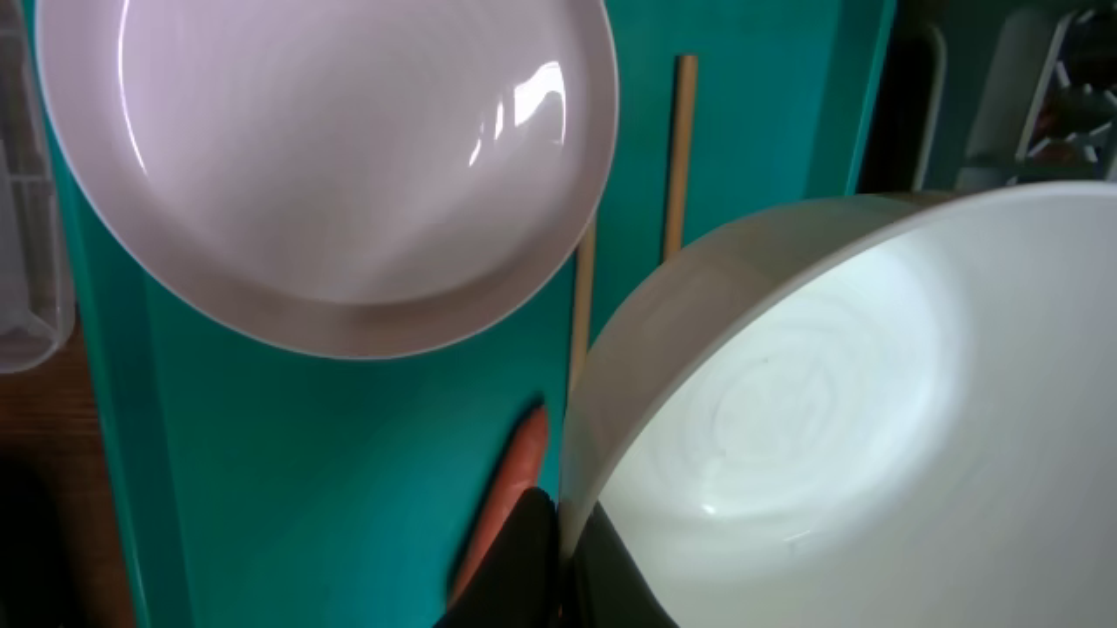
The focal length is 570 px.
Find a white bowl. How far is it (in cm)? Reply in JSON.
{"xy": [339, 154], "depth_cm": 21.2}
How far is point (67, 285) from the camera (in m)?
0.21
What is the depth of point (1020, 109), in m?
0.19
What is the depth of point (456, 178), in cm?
22.2
